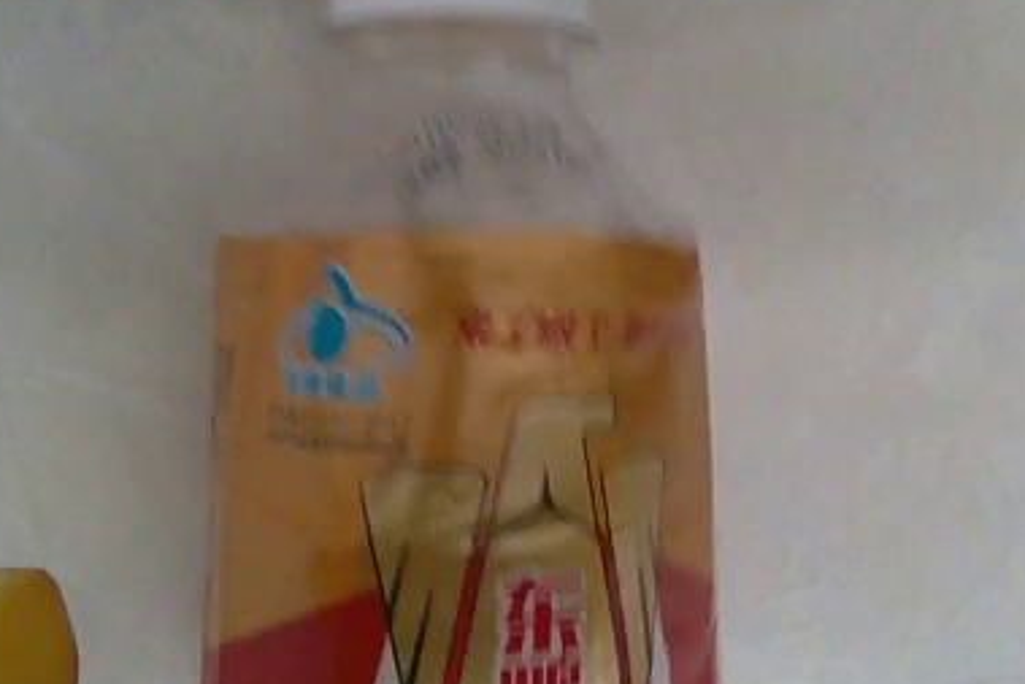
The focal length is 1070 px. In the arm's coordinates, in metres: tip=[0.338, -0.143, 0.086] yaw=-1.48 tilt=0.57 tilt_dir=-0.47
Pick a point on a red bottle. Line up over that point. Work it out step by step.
Red bottle: at (461, 571)
Going straight down, the gripper lands at: (560, 584)
Gap right in the image ≈ -0.010 m
Gap up in the image ≈ 0.002 m
Image right, in the arm's axes = (cos(yaw), sin(yaw)) = (cos(-1.48), sin(-1.48)) = (0.091, -0.996)
Image up, in the arm's axes = (-sin(yaw), cos(yaw)) = (0.996, 0.091)
Move = gap right * image right + gap up * image up = -0.010 * (0.091, -0.996) + 0.002 * (0.996, 0.091) = (0.001, 0.010) m
New position = tip + move = (0.338, -0.143) + (0.001, 0.010) = (0.339, -0.133) m
Distance to move = sqrt(0.001^2 + 0.010^2) = 0.010 m
Already lined up (within 0.02 m)? 0.010 < 0.02, so yes
